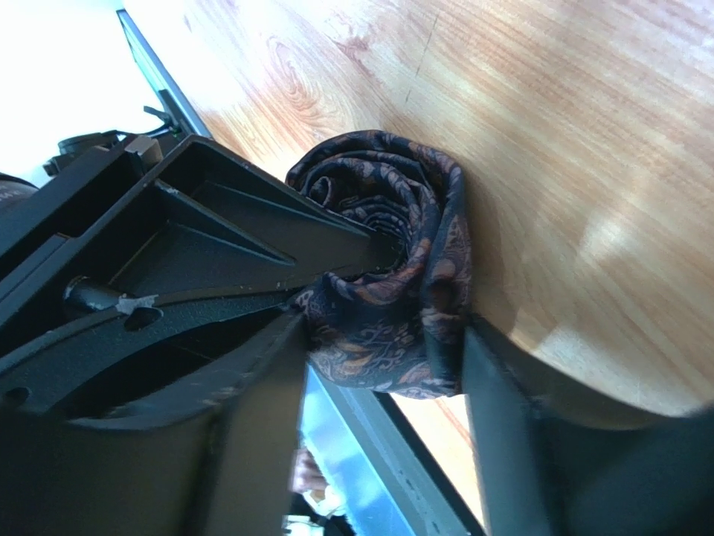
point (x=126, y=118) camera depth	0.795 m
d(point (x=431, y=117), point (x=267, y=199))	0.061 m
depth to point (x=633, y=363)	0.110 m
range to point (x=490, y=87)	0.115 m
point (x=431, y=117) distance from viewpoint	0.143 m
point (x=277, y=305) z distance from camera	0.147 m
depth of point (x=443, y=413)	0.232 m
